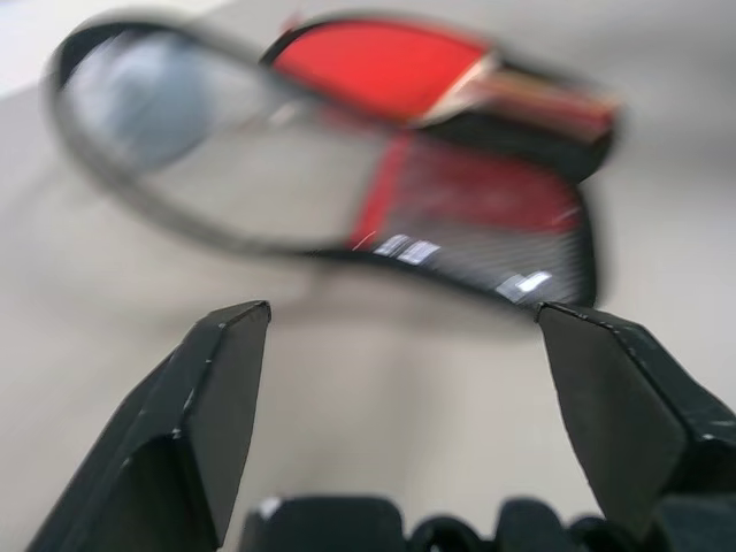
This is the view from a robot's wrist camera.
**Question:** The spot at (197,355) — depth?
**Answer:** Roughly 69 mm

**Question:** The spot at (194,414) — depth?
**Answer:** Roughly 61 mm

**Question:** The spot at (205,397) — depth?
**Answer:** Roughly 63 mm

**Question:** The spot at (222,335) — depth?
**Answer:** Roughly 74 mm

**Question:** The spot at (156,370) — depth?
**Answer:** Roughly 68 mm

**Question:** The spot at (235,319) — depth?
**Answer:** Roughly 82 mm

